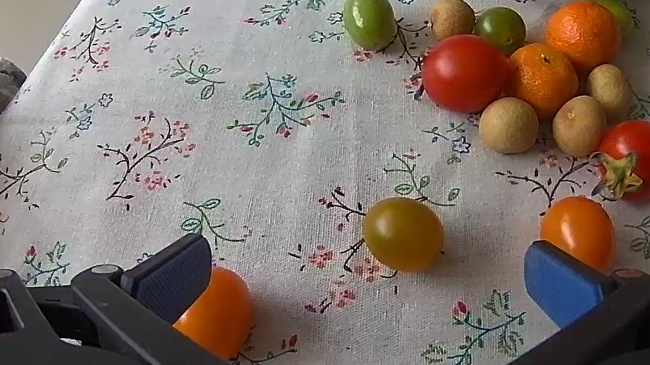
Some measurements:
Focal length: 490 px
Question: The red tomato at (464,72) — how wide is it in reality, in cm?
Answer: 3.7

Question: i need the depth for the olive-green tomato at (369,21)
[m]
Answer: 0.246

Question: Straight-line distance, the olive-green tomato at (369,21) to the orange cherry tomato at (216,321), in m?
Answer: 0.161

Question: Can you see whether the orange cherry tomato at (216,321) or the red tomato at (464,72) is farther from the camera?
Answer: red tomato

